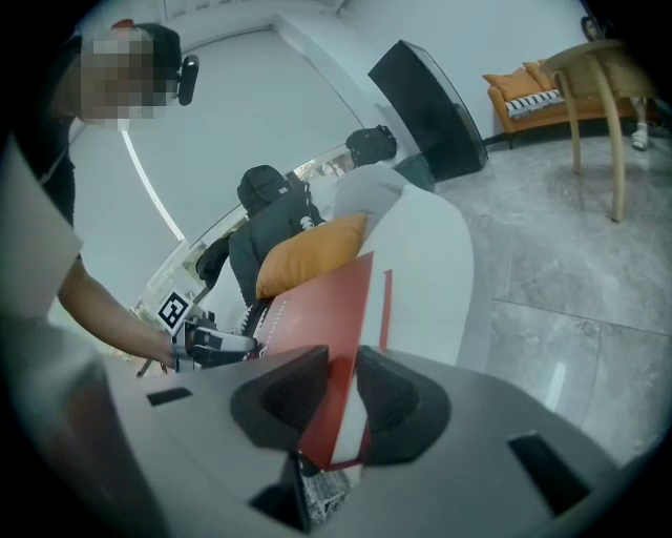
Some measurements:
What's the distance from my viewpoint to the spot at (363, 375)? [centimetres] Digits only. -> 9.4
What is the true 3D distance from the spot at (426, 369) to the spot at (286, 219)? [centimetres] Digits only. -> 61.8
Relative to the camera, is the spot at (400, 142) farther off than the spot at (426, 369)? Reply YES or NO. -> YES
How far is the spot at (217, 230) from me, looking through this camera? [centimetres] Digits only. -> 88.2
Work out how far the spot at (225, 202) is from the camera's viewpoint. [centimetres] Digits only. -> 88.6
